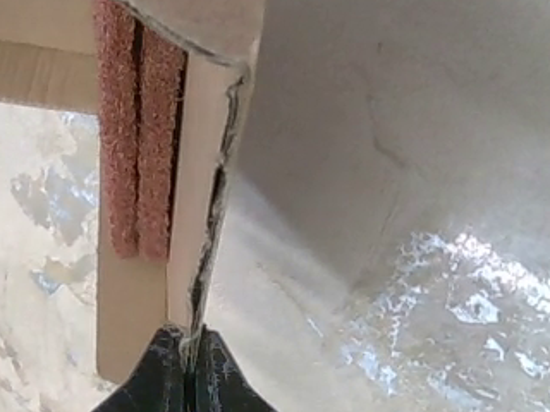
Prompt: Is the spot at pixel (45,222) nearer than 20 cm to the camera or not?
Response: No

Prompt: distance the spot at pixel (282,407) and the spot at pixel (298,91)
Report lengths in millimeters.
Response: About 150 mm

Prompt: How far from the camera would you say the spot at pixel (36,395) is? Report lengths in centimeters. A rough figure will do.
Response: About 42 cm

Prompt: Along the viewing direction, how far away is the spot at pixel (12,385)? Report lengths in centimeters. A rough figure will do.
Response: About 43 cm

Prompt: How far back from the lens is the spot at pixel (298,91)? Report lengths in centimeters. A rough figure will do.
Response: About 29 cm

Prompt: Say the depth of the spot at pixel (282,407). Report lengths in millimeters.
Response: About 326 mm

